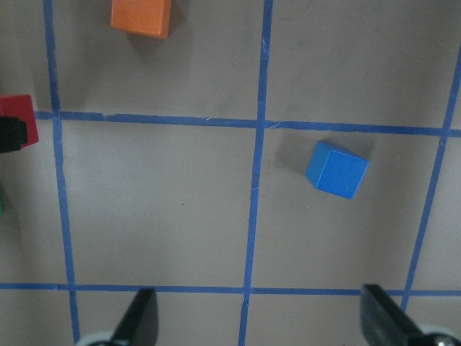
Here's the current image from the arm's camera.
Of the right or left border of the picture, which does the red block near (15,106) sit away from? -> Right.
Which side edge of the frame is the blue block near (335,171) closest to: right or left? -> Right.
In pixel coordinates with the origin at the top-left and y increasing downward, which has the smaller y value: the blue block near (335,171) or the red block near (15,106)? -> The red block.
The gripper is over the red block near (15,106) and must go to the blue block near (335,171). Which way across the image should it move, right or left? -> Right.
